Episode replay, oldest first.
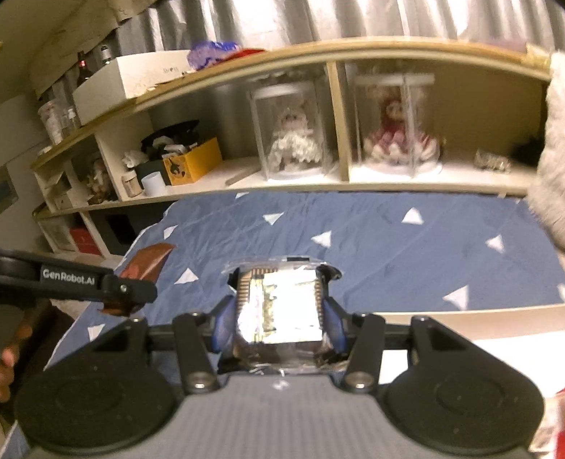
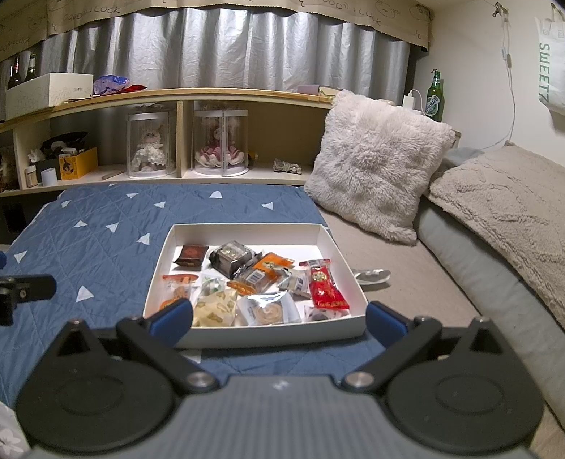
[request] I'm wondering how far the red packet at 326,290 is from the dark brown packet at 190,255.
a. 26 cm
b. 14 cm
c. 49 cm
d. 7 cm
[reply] a. 26 cm
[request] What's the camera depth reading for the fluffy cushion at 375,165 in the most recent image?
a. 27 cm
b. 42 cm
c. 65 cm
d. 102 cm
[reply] c. 65 cm
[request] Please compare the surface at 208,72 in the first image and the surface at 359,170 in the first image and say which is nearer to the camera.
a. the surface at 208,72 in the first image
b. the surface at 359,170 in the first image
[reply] a. the surface at 208,72 in the first image
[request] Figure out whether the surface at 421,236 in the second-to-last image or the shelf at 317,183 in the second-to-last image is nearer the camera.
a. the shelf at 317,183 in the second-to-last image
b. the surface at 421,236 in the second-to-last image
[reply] b. the surface at 421,236 in the second-to-last image
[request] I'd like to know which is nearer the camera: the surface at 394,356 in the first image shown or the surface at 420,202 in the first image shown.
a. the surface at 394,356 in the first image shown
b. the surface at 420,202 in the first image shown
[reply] a. the surface at 394,356 in the first image shown
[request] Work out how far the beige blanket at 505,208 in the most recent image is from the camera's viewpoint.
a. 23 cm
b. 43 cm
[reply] b. 43 cm
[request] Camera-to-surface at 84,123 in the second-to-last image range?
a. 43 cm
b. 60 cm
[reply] b. 60 cm
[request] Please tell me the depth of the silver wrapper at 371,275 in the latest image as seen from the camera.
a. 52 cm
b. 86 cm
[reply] a. 52 cm
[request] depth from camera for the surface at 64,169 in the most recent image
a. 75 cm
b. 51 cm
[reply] a. 75 cm
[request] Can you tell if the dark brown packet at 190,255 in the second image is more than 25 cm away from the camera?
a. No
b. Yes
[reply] b. Yes
